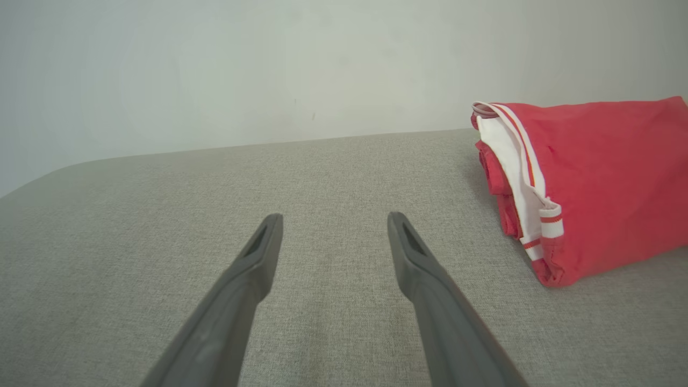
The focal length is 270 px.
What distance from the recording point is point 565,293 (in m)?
0.169

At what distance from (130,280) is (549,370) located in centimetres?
30.2

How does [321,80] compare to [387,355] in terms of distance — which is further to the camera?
[321,80]

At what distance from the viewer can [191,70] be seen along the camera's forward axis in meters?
0.550

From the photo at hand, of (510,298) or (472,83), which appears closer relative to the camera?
(510,298)

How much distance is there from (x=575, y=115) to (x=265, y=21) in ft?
1.720

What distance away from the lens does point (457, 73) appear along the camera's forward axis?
1.679ft

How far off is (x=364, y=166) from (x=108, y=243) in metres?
0.282

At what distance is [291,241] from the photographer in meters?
0.231

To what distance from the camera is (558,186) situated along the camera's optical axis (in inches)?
7.41

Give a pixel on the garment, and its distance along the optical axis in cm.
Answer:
[596, 177], 19.2 cm

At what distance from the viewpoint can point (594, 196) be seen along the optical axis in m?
0.182

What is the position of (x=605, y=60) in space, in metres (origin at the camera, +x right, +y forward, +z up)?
(0.491, 0.473, 0.288)

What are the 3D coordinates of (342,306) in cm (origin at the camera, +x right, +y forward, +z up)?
(-0.2, 18.0, -6.3)

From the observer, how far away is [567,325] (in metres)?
0.154

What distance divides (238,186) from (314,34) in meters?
0.369

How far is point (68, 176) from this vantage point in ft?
1.378

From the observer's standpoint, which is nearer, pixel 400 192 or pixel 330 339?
pixel 330 339
